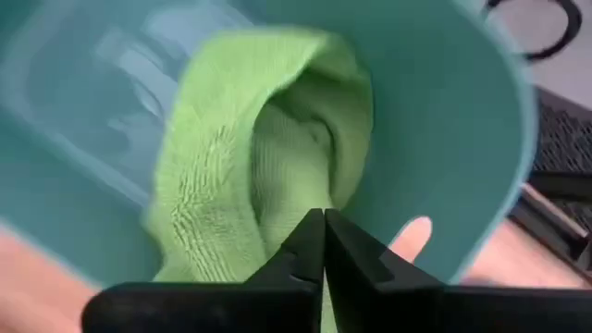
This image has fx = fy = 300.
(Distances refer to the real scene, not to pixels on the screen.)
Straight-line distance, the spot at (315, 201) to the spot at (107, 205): 13.5 centimetres.
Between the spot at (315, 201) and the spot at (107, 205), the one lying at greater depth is the spot at (107, 205).
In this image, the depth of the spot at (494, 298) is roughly 3.5 centimetres.
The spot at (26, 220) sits 13.9 centimetres from the camera.
